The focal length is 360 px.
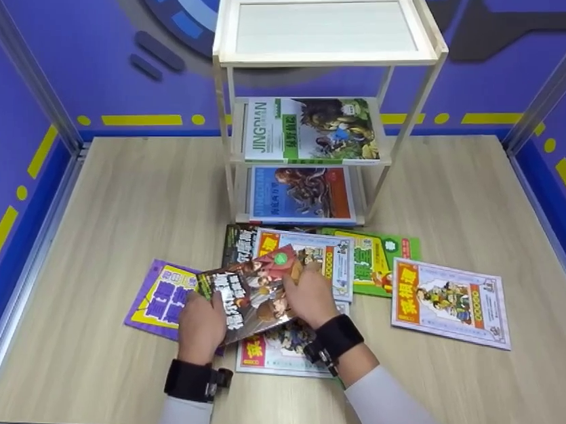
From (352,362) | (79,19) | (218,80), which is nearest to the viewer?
(218,80)

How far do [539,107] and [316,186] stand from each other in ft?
1.856

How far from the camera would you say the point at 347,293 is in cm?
72.9

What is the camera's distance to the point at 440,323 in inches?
27.86

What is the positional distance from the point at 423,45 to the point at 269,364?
568 millimetres

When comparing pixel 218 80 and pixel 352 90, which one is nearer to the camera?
pixel 218 80

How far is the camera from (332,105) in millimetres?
718

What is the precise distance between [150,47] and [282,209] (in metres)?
0.469

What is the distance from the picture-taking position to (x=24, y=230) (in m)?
0.802

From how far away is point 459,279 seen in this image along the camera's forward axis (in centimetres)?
76.2

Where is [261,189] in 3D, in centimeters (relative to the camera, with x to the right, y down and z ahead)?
(-5.2, -5.2, 84.7)

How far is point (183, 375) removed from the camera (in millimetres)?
537

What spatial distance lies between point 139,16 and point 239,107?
0.935ft

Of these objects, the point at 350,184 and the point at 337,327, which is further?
the point at 350,184

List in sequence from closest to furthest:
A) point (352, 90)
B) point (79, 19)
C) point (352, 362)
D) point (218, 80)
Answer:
point (218, 80), point (352, 362), point (79, 19), point (352, 90)

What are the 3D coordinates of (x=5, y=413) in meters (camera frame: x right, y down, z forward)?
(-0.488, 0.356, 0.590)

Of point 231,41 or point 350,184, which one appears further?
point 350,184

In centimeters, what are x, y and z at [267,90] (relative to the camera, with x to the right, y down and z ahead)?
(-3.8, -29.5, 86.6)

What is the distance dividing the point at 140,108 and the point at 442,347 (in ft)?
2.878

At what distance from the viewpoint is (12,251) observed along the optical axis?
2.511ft

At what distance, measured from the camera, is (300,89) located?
2.830ft

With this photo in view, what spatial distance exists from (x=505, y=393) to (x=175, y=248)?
0.675m

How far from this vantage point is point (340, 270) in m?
0.753
